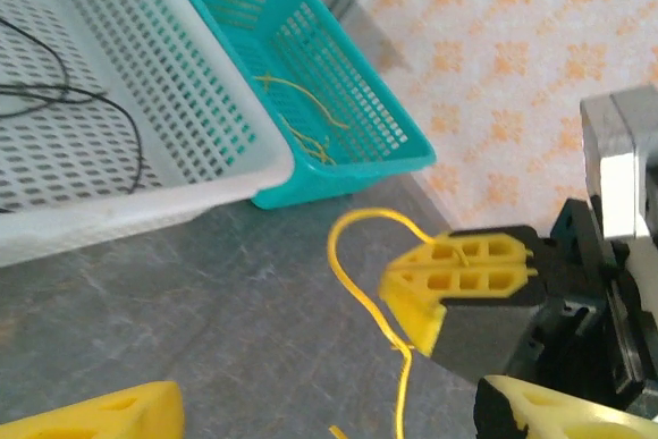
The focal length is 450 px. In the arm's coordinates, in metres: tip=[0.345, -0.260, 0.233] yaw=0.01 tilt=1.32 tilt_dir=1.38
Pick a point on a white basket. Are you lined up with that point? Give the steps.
White basket: at (125, 30)
Where the gripper would land if lowered vertically: below the image
Gap right in the image ≈ -0.112 m
Gap up in the image ≈ 0.377 m
Image right, in the arm's axes = (cos(yaw), sin(yaw)) = (cos(0.01), sin(0.01)) = (1.000, 0.010)
Image up, in the arm's axes = (-sin(yaw), cos(yaw)) = (-0.010, 1.000)
Move = gap right × image right + gap up × image up = -0.112 × (1.000, 0.010) + 0.377 × (-0.010, 1.000) = (-0.116, 0.376) m
Goal = tip + move = (0.345, -0.260) + (-0.116, 0.376) = (0.229, 0.116) m
Distance to move = √((-0.116)² + 0.376²) = 0.393 m
Lined up (within 0.02 m)? 0.393 ≥ 0.02, so no
